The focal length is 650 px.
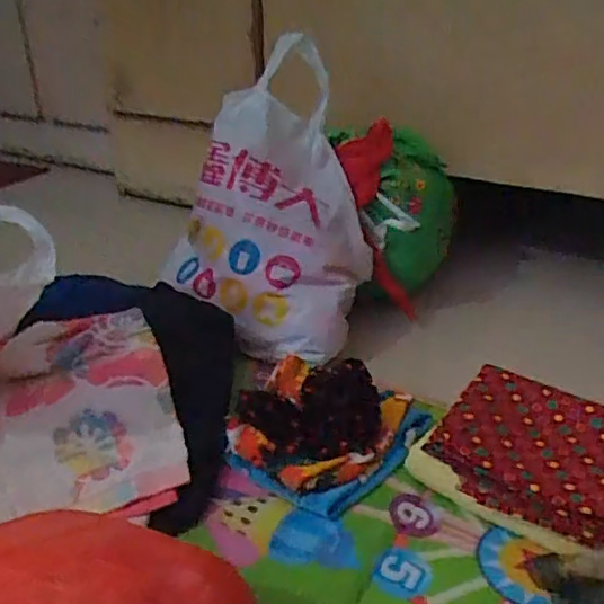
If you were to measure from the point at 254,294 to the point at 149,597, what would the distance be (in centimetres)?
49.4

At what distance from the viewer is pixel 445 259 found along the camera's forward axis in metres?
1.132

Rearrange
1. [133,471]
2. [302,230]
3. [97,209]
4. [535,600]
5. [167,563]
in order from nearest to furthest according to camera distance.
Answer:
[167,563]
[535,600]
[133,471]
[302,230]
[97,209]

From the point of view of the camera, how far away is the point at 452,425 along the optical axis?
68.0cm

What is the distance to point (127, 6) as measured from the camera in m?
1.119

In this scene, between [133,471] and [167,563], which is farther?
[133,471]

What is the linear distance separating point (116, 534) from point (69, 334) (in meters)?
0.315

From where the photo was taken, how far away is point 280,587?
23.16 inches

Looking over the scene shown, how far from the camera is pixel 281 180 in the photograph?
0.889 metres

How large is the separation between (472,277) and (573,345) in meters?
0.277

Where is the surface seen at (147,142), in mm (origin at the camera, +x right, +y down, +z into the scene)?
(-319, -329, 1332)

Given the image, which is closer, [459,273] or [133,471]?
[133,471]

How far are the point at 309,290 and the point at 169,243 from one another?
69.7cm

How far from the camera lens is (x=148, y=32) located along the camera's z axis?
1.152 metres

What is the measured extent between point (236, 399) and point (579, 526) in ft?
1.196

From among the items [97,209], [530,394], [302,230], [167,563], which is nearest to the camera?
[167,563]

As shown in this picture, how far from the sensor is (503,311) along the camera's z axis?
4.087ft

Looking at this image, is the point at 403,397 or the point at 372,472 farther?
the point at 403,397

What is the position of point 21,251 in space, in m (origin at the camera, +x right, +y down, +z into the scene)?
(-0.247, -0.044, 0.570)

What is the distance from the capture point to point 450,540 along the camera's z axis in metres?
0.650

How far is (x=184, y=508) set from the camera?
2.127 feet

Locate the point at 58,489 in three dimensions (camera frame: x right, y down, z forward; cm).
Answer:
(-23.6, 18.1, 62.4)

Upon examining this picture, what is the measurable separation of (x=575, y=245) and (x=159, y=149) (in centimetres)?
81.7
